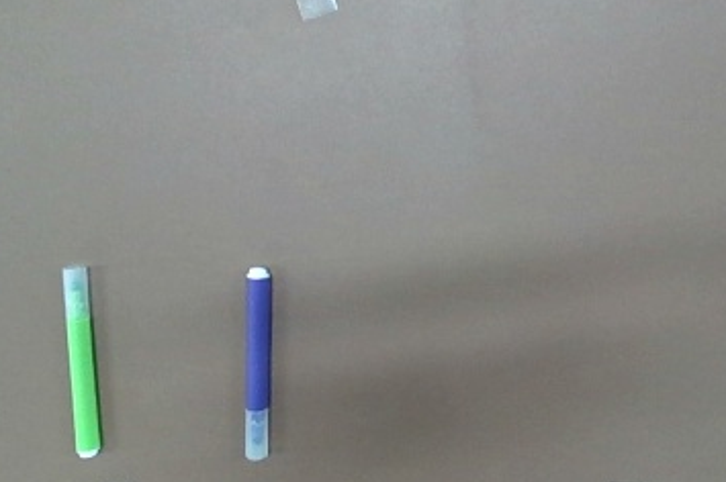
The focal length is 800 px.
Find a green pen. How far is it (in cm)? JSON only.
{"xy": [76, 276], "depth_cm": 52.9}
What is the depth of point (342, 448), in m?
0.55
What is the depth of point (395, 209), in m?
0.53
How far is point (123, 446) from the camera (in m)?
0.55
